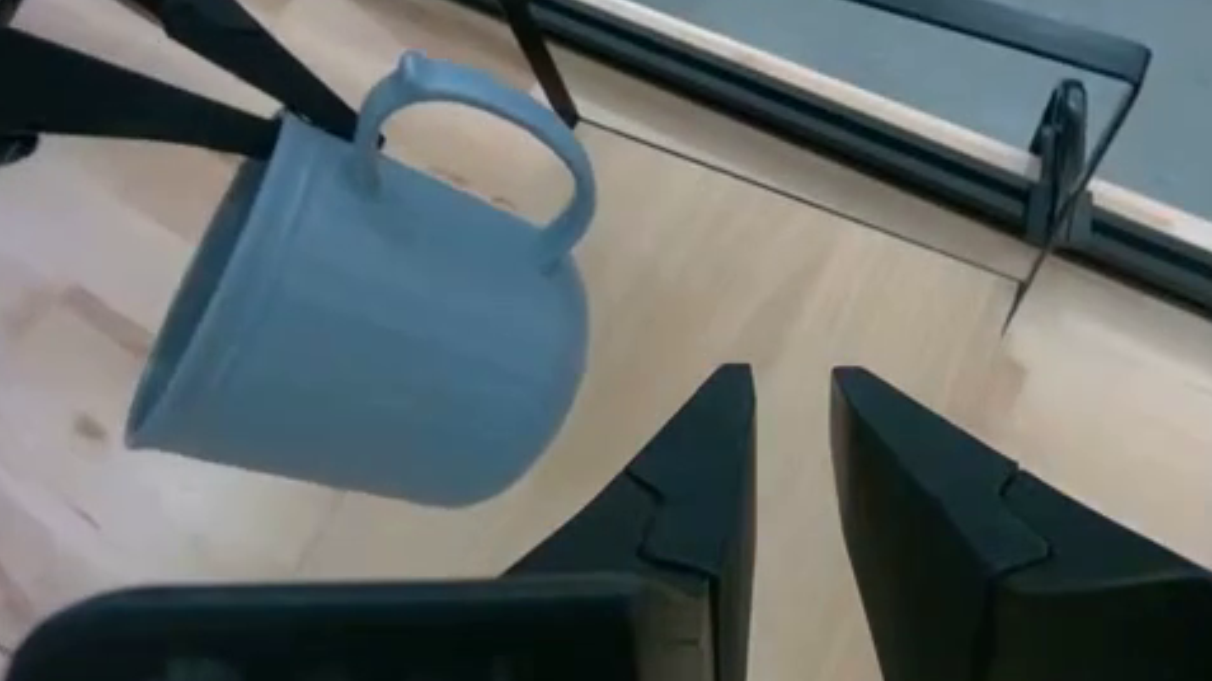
> Teleop here, how wide is the mug @ (367, 367) so I can set the jaws?
A) 176 mm
B) 102 mm
C) 59 mm
D) 305 mm
B)
